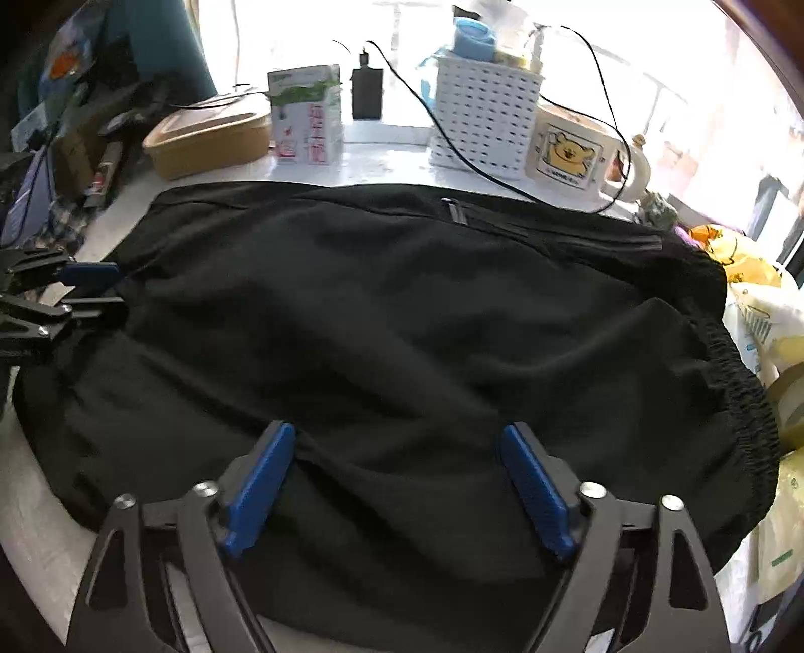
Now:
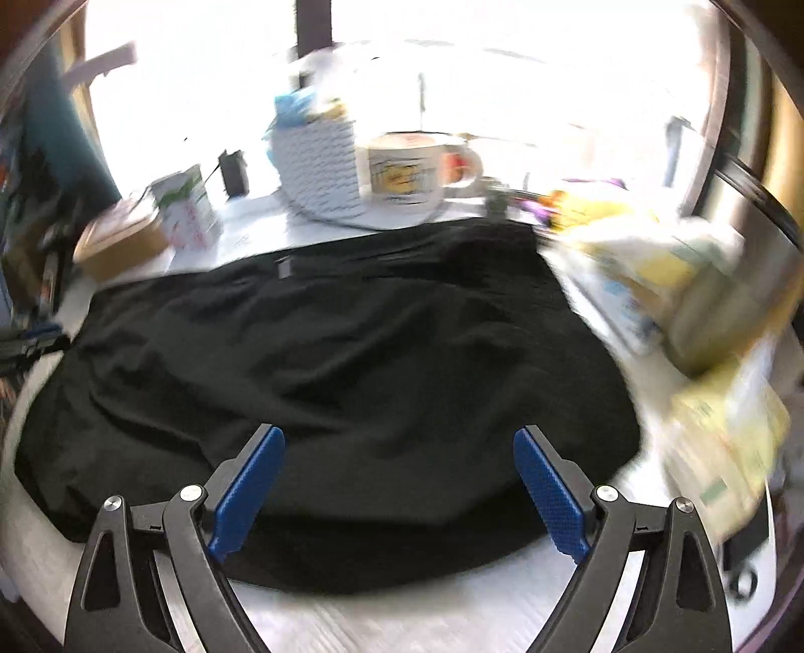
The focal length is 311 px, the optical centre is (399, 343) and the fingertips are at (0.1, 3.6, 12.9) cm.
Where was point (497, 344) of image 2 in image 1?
[708, 384]
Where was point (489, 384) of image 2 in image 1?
[692, 426]
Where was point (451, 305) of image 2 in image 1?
[667, 325]
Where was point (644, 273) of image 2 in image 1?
[780, 342]
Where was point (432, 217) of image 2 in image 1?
[599, 210]
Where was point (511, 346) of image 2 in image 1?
[718, 388]
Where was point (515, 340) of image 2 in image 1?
[720, 383]
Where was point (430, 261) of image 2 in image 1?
[627, 263]
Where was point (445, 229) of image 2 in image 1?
[644, 234]
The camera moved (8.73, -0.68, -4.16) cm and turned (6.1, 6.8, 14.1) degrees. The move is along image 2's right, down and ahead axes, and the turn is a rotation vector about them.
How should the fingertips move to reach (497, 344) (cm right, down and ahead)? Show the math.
Match in image 1: (708, 384)
Lens distortion: too large to triangulate
Estimated depth ≈ 15.2 cm
Right of the camera ≈ 5.0 cm
Down from the camera ≈ 0.1 cm
From the fingertips = (right, down, depth) - fingertips = (5.0, 0.1, 15.2) - (0.1, 3.6, 12.9) = (4.9, -3.5, 2.3) cm
Is that point where the fingertips would close? no
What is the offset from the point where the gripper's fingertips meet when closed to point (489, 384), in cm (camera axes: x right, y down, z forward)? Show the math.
Match in image 1: (692, 426)
Lens distortion: too large to triangulate
Estimated depth ≈ 14.7 cm
Right of the camera ≈ 4.4 cm
Down from the camera ≈ 2.0 cm
From the fingertips = (right, down, depth) - fingertips = (4.4, 2.0, 14.7) - (0.1, 3.6, 12.9) = (4.3, -1.6, 1.8) cm
Is that point where the fingertips would close? no
